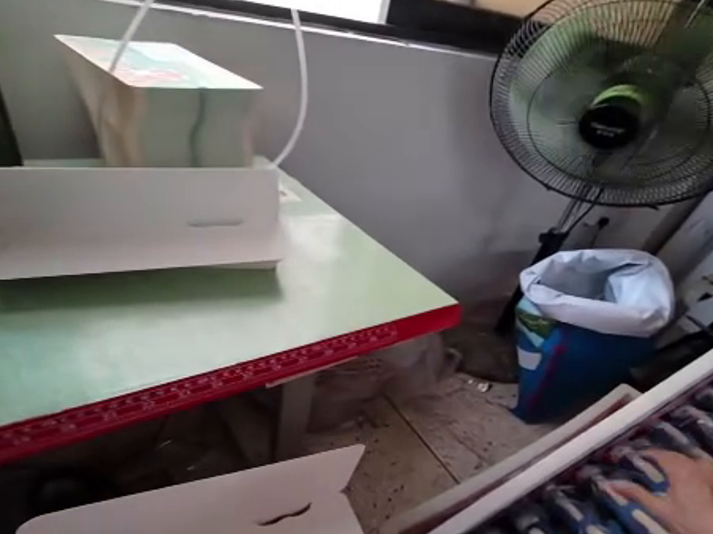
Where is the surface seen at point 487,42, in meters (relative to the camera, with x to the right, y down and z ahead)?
(0.267, -0.592, 1.019)

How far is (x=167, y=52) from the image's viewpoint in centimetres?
67.9

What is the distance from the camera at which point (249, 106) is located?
23.84 inches

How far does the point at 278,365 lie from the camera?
451 mm

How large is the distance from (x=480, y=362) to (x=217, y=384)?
1188 millimetres

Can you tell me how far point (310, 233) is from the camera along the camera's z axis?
2.056 ft

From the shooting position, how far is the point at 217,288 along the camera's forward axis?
0.521 m

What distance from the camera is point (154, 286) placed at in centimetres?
51.0

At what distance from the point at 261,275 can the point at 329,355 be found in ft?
0.473

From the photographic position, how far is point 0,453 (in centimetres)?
36.1

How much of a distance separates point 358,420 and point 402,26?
1.128 m

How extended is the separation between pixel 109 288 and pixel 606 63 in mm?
863

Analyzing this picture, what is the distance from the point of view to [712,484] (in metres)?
0.395

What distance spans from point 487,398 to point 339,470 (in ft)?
3.366

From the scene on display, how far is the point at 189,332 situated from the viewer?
453mm

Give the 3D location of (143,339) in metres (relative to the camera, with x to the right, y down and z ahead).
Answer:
(-0.172, 0.083, 0.439)

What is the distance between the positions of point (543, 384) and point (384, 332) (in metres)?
0.837

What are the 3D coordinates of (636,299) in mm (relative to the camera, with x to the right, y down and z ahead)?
(693, 110, 1133)
